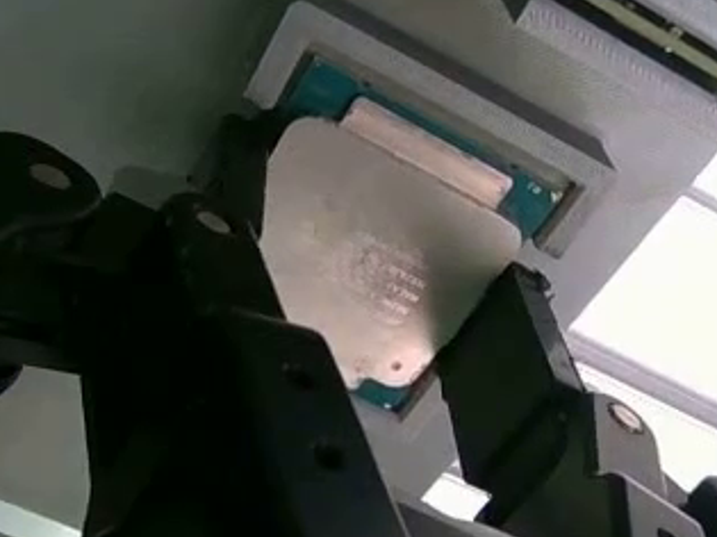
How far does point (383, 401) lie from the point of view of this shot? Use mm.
Approximately 163 mm.
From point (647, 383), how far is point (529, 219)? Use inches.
Approximately 2.4 in.
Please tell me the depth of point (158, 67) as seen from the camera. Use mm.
Approximately 145 mm.
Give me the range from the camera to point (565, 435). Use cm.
Approximately 12.0 cm.
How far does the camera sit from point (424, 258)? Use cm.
Approximately 14.5 cm.
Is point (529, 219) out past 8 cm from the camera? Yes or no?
Yes.
